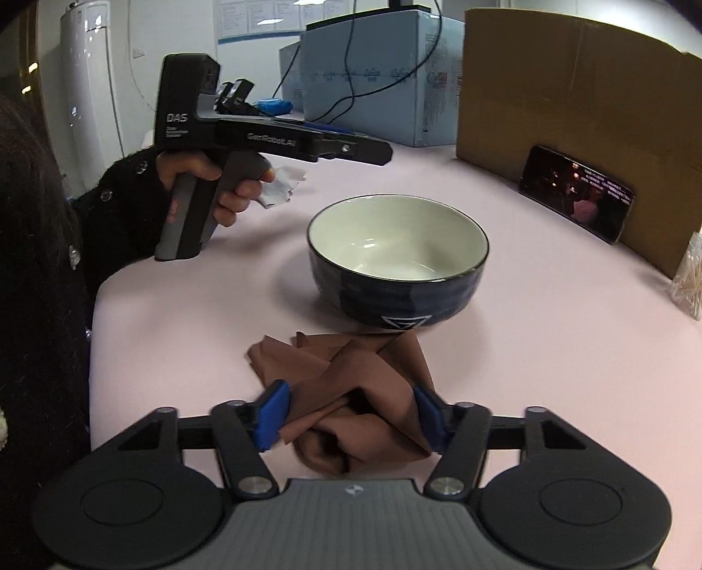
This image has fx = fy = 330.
Which object has the greater depth, the spot at 238,443 or the spot at 104,500?

The spot at 238,443

Tell me the distance between the spot at 415,217 and the spot at 181,338.

19.1cm

What is the depth separation between the spot at 227,442 and the spot at 415,217, the farther of the two?

17.3cm

How far is the spot at 238,443 from the spot at 104,500?

3.6cm

